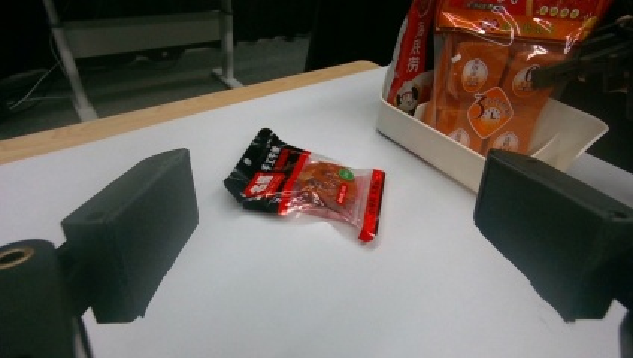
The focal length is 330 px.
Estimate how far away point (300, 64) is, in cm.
230.4
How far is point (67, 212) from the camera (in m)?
0.28
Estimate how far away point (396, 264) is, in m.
0.29
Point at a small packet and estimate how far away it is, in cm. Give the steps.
Position in the image: (284, 181)
Endpoints: (239, 162), (378, 213)
Apparent size = √((378 - 239)² + (213 - 162)²) = 148 px
Real size ≈ 15.1 cm
Distance from the camera = focal length · real size / apparent size = 330 · 15.1 / 148 = 33.7 cm
